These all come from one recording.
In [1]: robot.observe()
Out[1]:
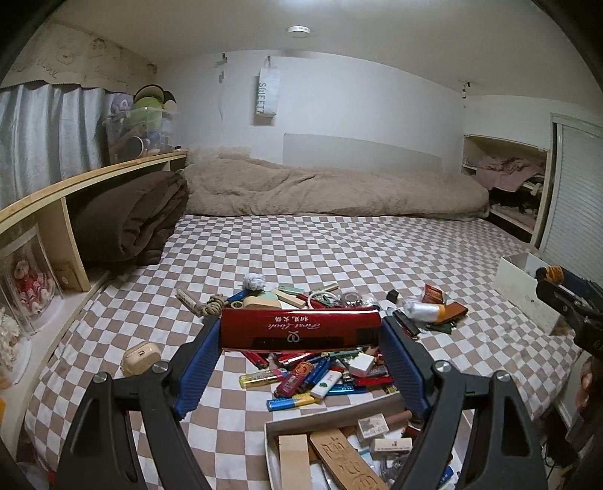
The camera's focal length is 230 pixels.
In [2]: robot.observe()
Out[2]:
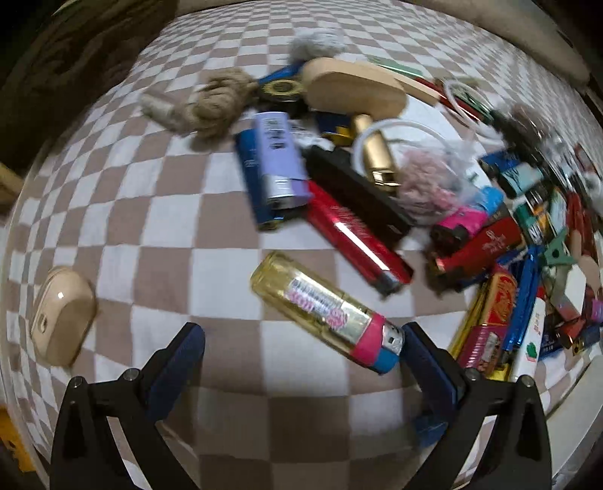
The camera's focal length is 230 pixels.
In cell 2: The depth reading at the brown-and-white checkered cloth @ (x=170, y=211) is 0.128 meters.
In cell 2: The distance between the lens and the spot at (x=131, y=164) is 0.144 meters.
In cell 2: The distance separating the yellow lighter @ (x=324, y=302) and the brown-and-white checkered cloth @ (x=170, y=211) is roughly 0.108 meters.
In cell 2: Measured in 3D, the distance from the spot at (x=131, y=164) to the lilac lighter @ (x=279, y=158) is 0.133 meters.
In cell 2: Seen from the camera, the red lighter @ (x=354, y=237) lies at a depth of 0.113 meters.
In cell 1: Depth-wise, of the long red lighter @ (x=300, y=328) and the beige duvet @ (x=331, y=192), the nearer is the long red lighter.
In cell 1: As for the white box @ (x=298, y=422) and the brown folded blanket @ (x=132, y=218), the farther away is the brown folded blanket.
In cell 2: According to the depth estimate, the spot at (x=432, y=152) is 0.114 meters from the camera.
